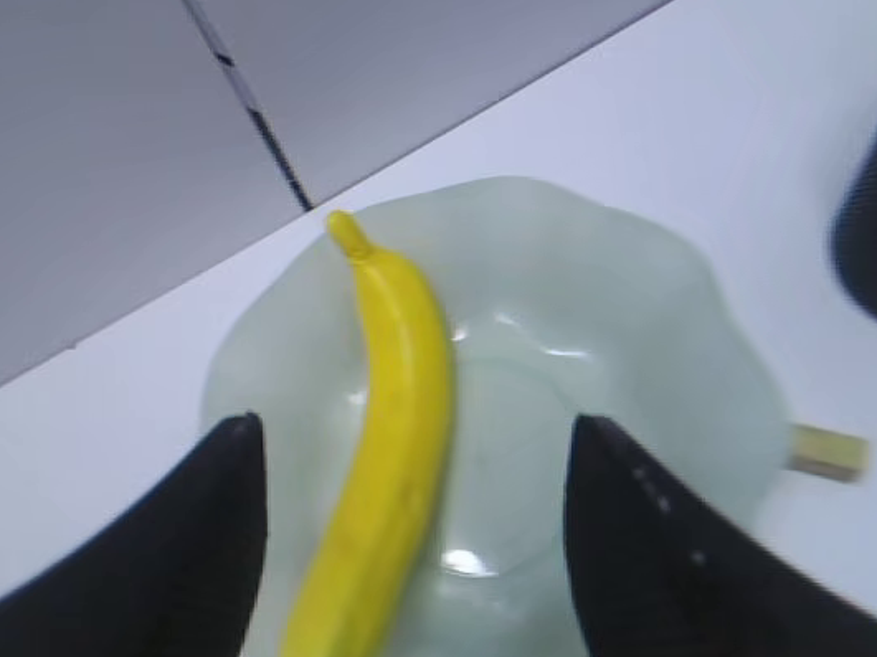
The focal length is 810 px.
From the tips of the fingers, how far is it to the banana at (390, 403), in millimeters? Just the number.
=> 209
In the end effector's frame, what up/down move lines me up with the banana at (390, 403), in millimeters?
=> 101 down
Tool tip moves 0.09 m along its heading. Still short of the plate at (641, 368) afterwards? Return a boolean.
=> true
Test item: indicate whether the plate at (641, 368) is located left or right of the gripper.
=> right
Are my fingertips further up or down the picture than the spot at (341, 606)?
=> up
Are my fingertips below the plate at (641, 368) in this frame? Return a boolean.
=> true
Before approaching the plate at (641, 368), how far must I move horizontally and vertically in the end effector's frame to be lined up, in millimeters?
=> 98 right, 90 down
